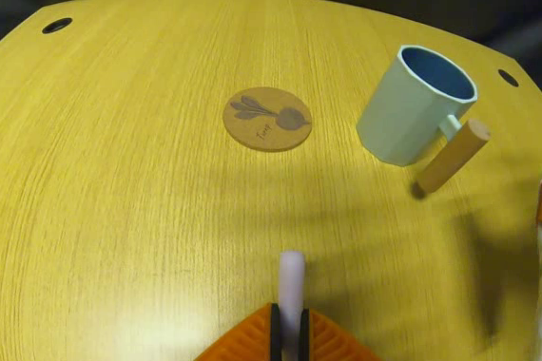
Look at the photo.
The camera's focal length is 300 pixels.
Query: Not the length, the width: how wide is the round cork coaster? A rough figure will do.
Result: 8 centimeters
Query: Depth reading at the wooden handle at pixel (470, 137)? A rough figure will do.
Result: 18 centimeters
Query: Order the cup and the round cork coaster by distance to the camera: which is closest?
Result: the cup
